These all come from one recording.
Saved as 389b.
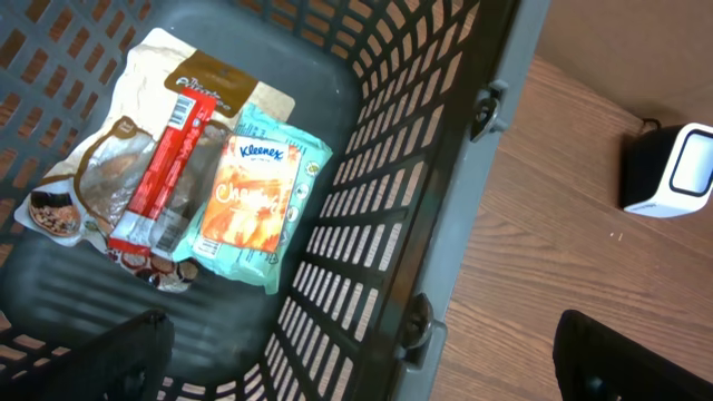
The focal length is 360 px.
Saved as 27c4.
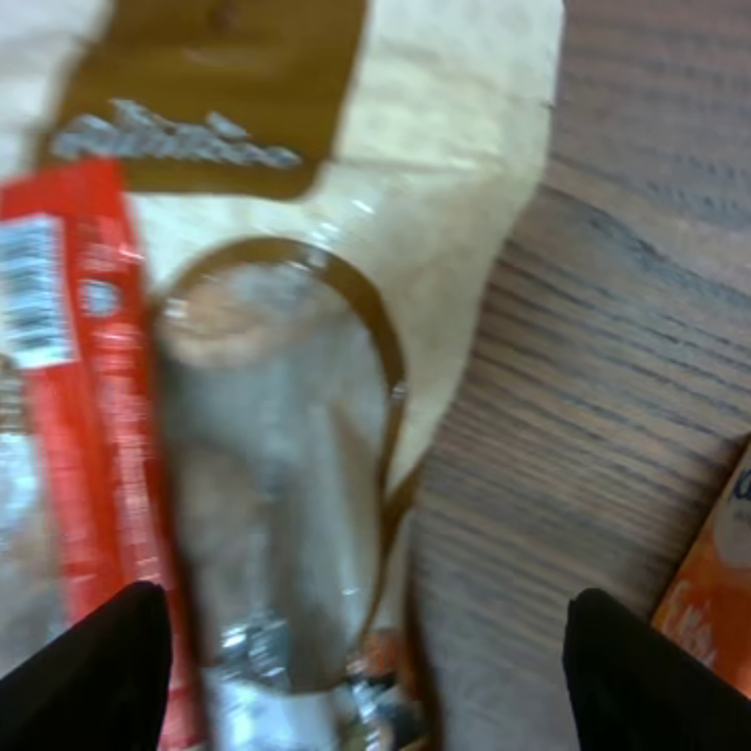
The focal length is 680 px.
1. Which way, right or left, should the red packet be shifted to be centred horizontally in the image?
right
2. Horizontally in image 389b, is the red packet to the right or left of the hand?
left
